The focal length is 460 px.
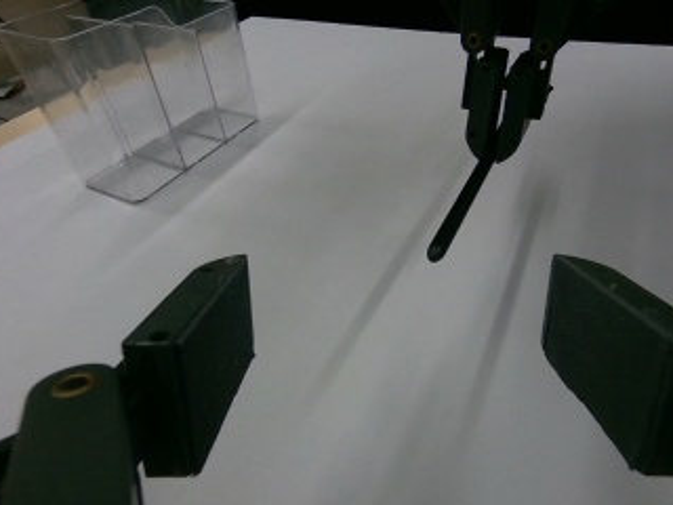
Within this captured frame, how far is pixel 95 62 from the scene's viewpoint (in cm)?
24.5

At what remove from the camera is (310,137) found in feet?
1.135

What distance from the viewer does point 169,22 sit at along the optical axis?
0.302 m

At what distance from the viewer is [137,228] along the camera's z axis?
28.3 centimetres

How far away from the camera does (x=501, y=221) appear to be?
25.8 cm

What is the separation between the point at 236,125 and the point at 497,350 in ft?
0.837

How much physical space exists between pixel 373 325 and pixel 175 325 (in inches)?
5.89

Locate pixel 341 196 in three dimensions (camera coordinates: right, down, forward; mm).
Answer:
(4, -35, 288)

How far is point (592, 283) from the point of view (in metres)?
0.082

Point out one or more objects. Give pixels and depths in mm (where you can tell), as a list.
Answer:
- organizer (144, 93): 275 mm
- slim rod (455, 215)

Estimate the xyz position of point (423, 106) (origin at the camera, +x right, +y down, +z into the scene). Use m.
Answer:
(0.072, -0.119, 0.369)

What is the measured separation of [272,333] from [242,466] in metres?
0.061

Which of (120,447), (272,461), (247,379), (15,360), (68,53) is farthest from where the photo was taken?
(68,53)

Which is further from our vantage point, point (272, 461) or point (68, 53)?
point (68, 53)

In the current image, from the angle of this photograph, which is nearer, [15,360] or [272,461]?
[272,461]

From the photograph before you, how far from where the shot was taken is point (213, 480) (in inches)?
6.65

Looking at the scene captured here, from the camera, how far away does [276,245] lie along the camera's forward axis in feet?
0.855

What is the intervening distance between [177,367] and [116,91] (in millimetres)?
242
